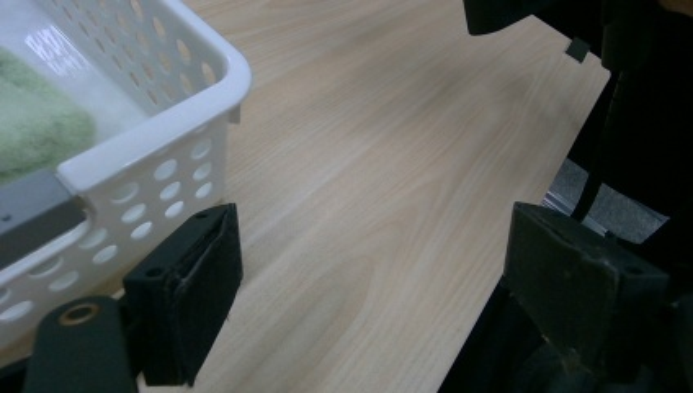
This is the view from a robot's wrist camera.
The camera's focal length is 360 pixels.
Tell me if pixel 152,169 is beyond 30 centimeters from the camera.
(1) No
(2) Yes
(1)
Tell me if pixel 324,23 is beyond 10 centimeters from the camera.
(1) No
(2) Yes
(2)
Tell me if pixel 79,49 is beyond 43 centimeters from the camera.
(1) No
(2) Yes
(1)
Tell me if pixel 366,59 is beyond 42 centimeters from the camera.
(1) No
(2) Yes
(1)
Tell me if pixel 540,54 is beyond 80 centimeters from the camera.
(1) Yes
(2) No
(2)
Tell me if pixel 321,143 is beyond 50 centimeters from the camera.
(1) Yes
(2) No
(2)
